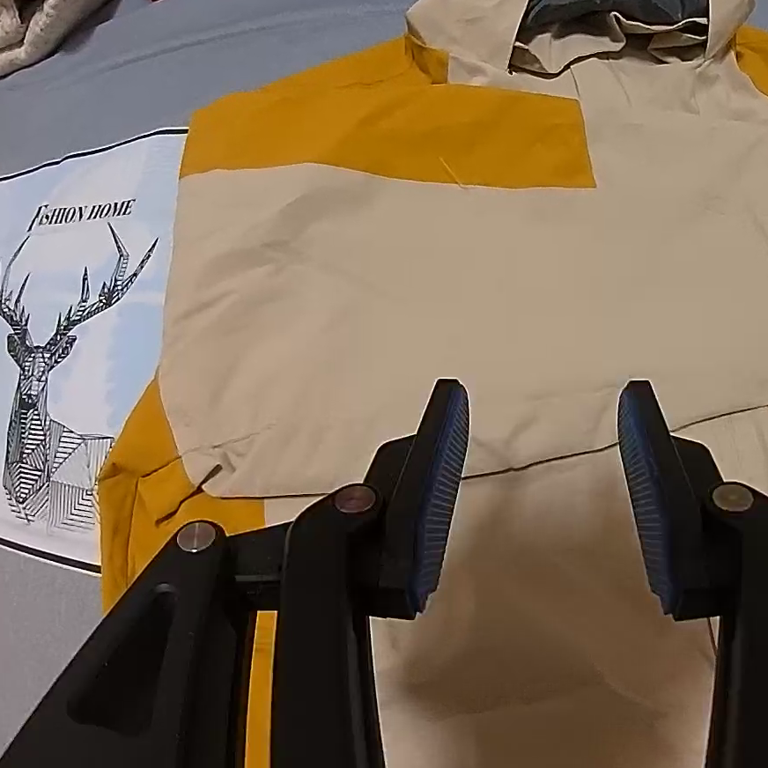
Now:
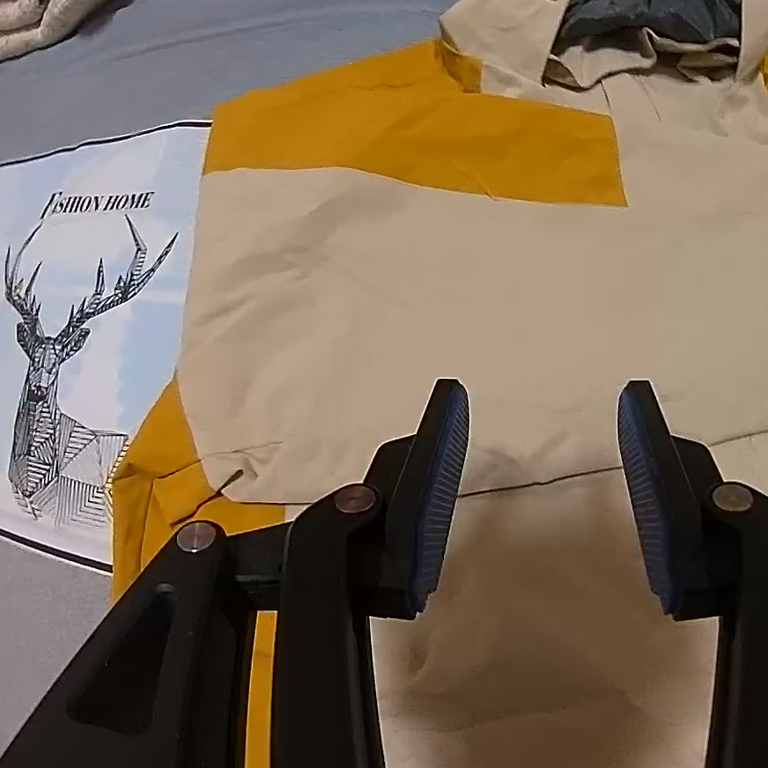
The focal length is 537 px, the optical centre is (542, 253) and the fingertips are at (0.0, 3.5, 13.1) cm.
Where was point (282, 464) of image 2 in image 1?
[259, 456]
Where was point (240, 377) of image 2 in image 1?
[219, 372]
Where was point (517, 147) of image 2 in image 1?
[486, 135]
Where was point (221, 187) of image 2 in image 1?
[198, 189]
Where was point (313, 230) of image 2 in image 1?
[287, 225]
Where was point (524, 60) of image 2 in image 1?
[490, 49]
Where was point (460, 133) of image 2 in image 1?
[429, 124]
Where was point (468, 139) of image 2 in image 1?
[438, 130]
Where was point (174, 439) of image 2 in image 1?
[156, 437]
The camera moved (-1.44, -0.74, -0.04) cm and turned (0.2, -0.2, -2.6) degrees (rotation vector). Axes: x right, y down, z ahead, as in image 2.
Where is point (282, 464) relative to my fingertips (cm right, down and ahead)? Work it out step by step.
Match in image 1: (259, 456)
Lens distortion: too large to triangulate
Depth ≈ 21.6 cm
Right of the camera ≈ -12.1 cm
Down from the camera ≈ 9.9 cm
Offset = (right, down, depth) - fingertips = (-12.1, 9.9, 21.6) - (0.0, 3.5, 13.1) = (-12.1, 6.4, 8.5) cm
Would the fingertips close on that exact spot? no
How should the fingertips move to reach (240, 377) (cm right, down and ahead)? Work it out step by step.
Match in image 1: (219, 372)
Lens distortion: too large to triangulate
Depth ≈ 23.0 cm
Right of the camera ≈ -14.9 cm
Down from the camera ≈ 6.1 cm
Offset = (right, down, depth) - fingertips = (-14.9, 6.1, 23.0) - (0.0, 3.5, 13.1) = (-14.9, 2.6, 9.9) cm
Would the fingertips close on that exact spot? no
